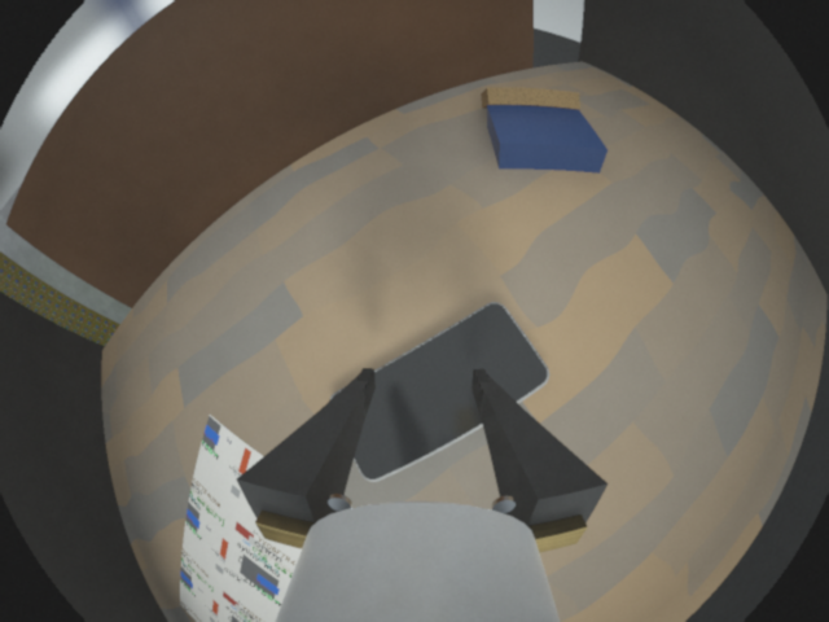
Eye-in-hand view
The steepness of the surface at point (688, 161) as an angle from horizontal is 0°.
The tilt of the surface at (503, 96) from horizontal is 60°.
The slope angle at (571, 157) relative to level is 90°.
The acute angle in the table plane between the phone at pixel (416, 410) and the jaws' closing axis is 30°.
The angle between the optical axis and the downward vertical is 25°.
